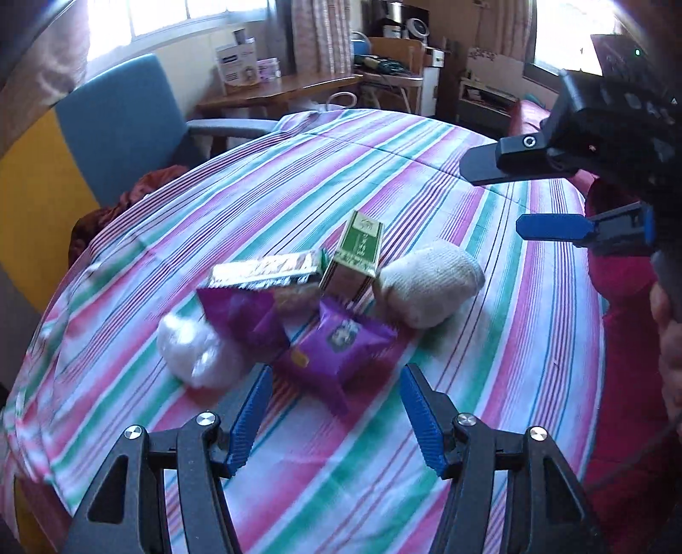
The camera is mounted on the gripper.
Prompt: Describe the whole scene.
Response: A group of small items, including shiny purple packets, a rolled cream cloth item and small boxes, sits on a striped cloth in a room. Black gripper fingers with blue pads reach in from the bottom, and another similar gripper is at the right. Behind are a chair, a wooden table with things on it, and bright windows with curtains.

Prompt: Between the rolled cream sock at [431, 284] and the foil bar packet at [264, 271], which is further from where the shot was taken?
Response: The foil bar packet.

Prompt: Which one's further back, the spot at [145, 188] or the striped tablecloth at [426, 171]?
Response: The spot at [145, 188].

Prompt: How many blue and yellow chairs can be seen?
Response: There is one blue and yellow chair.

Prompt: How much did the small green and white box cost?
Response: The photo can't tell its price.

